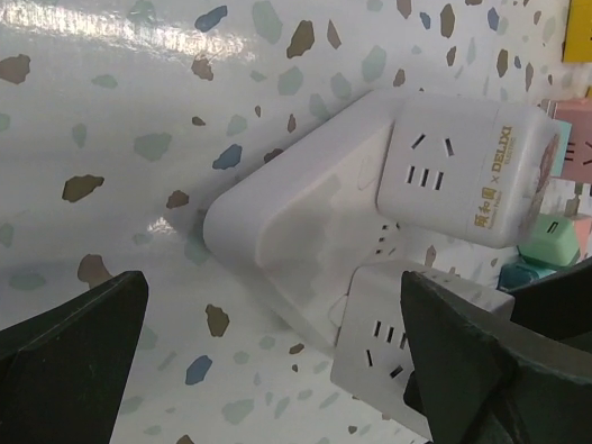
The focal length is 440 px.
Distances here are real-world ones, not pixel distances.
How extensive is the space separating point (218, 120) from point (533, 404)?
0.155 meters

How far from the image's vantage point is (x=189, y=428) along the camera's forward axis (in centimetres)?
22.0

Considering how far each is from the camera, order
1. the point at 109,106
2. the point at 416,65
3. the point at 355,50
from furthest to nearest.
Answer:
the point at 416,65 → the point at 355,50 → the point at 109,106

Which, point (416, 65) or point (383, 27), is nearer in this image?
point (383, 27)

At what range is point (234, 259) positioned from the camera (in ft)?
0.543

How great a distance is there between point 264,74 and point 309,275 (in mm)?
91

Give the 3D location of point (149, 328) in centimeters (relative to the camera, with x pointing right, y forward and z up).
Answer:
(-6.4, 19.3, -4.7)

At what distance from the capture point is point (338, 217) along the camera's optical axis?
182 mm

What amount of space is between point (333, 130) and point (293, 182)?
0.145 ft

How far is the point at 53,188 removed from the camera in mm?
156

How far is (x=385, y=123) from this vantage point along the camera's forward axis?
193mm

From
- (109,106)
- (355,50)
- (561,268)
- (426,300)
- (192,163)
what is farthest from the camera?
(561,268)

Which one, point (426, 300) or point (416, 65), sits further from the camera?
point (416, 65)

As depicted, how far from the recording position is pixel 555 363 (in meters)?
0.074

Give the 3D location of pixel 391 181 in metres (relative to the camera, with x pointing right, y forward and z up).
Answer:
(0.042, 0.194, 0.018)

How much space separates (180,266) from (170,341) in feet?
0.116

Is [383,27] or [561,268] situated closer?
[383,27]

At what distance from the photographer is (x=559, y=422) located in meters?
0.063

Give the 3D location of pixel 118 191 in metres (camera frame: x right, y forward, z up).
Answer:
(-0.069, 0.170, 0.012)

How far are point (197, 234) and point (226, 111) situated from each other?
5.5 centimetres

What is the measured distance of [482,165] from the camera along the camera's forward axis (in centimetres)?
17.1

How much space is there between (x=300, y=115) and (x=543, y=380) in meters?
0.167

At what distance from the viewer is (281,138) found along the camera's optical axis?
209mm
